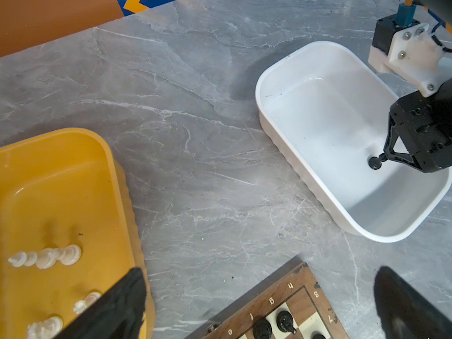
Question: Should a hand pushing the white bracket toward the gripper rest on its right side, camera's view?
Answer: yes

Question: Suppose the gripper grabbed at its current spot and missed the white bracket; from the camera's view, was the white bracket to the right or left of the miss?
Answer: right

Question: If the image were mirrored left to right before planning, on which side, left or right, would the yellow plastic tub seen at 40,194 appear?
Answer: right

